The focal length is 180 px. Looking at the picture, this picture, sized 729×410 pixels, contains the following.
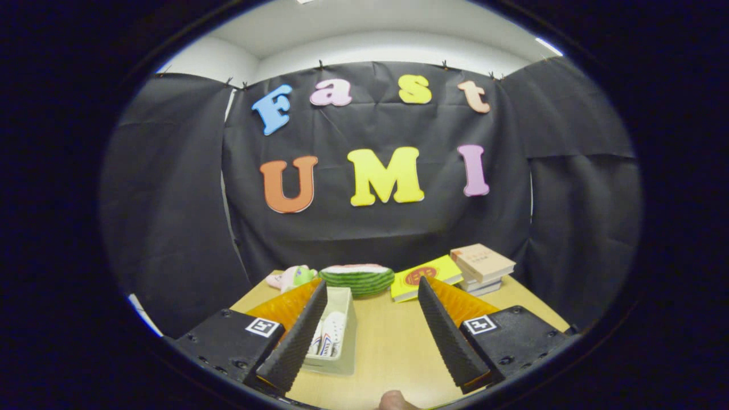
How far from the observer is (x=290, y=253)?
2.656ft

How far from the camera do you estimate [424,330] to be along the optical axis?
0.983 ft

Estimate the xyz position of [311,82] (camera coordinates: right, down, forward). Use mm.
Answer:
(-322, -789, 737)

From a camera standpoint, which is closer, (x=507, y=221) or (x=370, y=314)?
(x=370, y=314)

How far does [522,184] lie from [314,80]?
1229 millimetres

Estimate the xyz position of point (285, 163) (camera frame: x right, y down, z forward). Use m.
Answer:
(-0.402, -0.238, 0.789)

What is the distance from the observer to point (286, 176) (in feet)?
2.619

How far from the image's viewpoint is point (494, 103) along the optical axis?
59.9 centimetres

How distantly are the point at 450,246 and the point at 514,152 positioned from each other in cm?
60.7

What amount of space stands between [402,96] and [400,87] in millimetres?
68

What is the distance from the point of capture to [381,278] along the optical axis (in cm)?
49.0

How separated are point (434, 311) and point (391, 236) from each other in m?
0.696

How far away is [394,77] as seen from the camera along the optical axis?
2.325 feet

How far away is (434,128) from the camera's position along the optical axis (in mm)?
736

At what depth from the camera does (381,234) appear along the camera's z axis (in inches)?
31.10

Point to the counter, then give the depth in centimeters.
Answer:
(387, 341), 27.3 centimeters

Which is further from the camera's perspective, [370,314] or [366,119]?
[366,119]
